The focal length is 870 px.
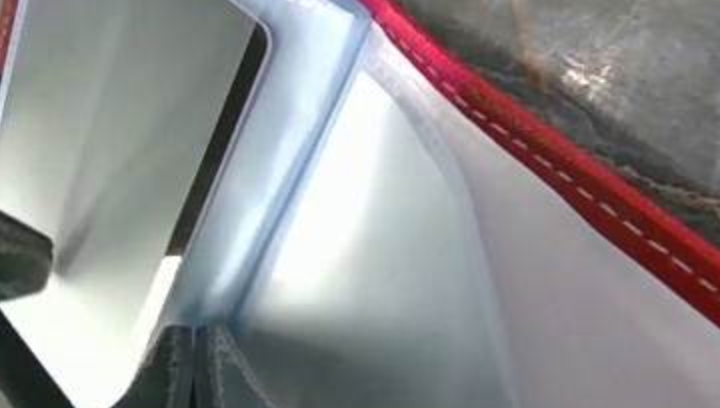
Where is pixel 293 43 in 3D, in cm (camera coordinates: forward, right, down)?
(11.9, -0.9, -2.2)

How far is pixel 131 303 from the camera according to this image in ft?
0.487

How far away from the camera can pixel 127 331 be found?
15.1cm

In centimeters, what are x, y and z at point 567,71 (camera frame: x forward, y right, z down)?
(10.7, 2.3, -1.5)

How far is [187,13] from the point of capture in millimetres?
129

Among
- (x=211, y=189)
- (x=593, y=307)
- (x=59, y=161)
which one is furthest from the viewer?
(x=59, y=161)

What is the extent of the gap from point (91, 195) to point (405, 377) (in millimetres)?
66

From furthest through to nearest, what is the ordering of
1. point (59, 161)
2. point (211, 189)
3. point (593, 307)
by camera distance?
point (59, 161), point (211, 189), point (593, 307)

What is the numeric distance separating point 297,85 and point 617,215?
0.145ft

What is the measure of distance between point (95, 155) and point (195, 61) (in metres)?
0.032

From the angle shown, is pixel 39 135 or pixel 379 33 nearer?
pixel 379 33

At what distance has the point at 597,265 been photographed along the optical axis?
10.6cm

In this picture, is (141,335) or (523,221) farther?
(141,335)

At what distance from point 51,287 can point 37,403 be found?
5.3cm

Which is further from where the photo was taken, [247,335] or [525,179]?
[247,335]

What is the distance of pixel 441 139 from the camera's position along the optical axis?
11.5 centimetres

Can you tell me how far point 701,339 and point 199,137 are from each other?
73mm

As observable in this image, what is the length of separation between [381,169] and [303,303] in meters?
0.026

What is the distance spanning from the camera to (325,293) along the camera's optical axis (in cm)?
13.0

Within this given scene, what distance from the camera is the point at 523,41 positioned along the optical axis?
11.0cm

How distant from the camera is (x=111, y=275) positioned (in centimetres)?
15.1

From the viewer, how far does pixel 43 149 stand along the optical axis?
15.9cm

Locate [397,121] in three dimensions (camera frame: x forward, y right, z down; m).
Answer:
(0.118, 0.004, -0.011)
